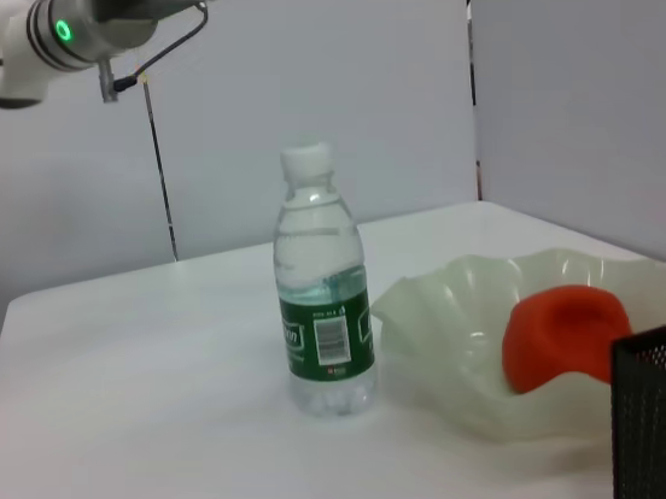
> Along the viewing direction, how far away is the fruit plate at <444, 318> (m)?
0.550m
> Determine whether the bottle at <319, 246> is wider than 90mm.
No
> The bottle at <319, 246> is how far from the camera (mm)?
461mm
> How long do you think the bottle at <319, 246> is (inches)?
7.0in
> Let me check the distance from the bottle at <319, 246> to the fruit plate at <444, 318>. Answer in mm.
145mm
